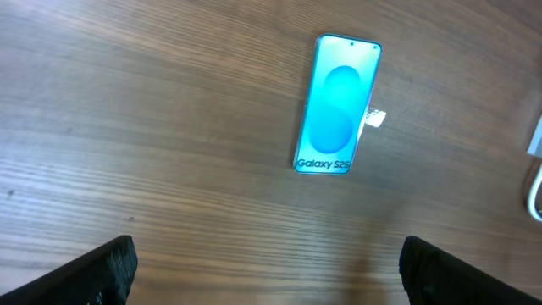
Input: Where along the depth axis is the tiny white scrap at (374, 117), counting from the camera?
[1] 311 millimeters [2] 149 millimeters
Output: 1
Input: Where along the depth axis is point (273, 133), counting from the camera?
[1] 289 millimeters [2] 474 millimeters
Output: 1
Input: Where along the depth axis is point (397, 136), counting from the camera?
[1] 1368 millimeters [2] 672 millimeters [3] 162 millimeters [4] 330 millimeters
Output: 4
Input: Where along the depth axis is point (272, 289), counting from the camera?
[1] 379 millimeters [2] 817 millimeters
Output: 1
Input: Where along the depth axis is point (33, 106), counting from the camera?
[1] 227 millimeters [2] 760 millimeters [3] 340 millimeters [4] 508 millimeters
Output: 1
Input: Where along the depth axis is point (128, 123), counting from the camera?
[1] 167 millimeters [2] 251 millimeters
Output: 2
